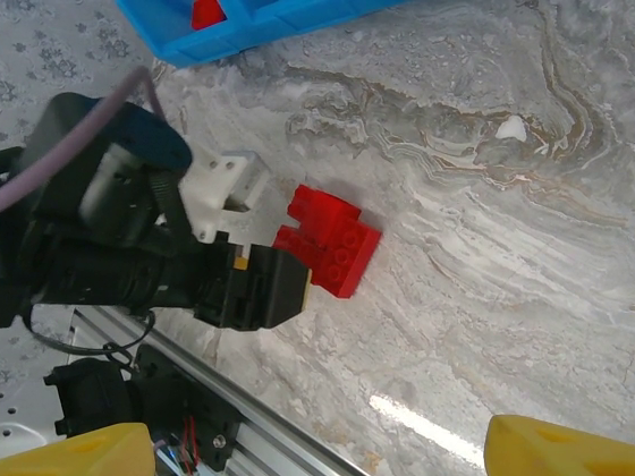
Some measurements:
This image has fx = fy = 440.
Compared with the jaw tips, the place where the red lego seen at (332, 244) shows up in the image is higher.
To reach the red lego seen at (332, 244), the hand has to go right.
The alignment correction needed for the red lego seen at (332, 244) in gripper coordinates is 0.017 metres right and 0.067 metres down.
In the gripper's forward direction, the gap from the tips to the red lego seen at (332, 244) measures 0.282 metres.
